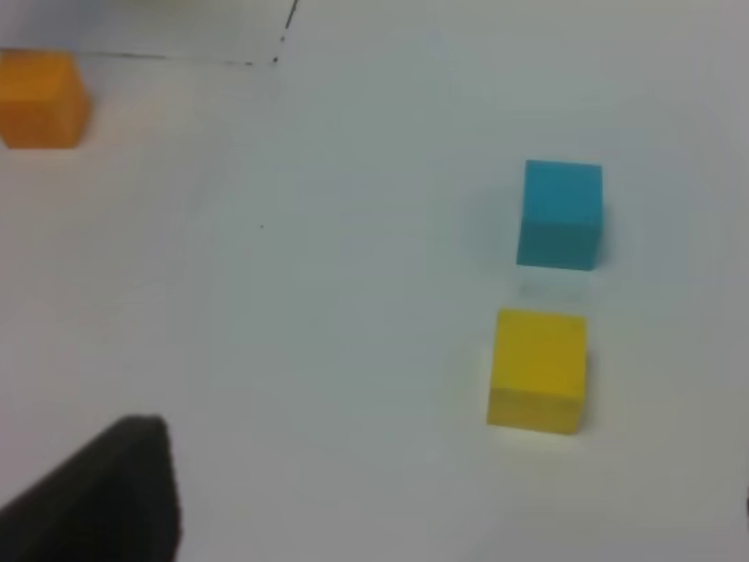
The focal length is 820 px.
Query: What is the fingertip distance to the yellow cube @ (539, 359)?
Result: 241 millimeters
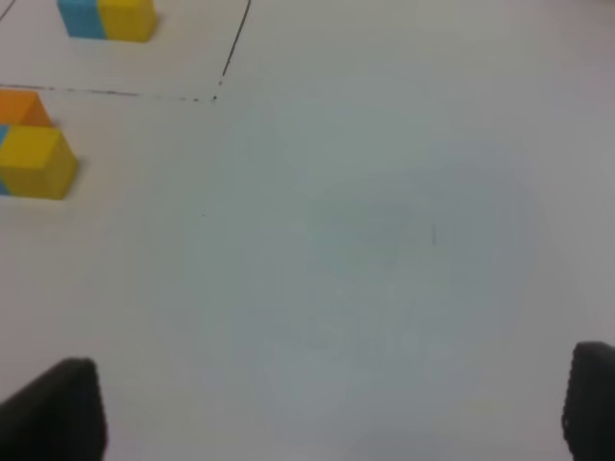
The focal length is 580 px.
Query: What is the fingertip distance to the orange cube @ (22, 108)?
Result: 431 millimeters
